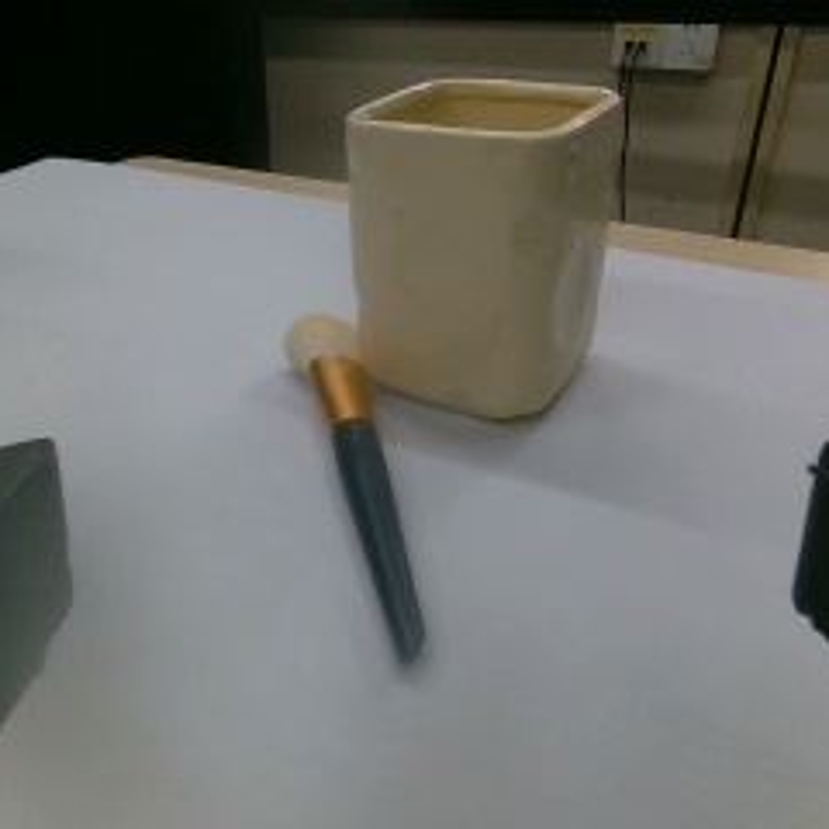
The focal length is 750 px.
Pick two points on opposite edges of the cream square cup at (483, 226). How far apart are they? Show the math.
Real size ≈ 13.5 cm
Endpoints: (483, 81), (483, 416)
Apparent size = 416 − 81 = 335 px
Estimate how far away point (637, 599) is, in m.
0.212
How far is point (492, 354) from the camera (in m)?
0.268
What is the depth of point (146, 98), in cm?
125.1
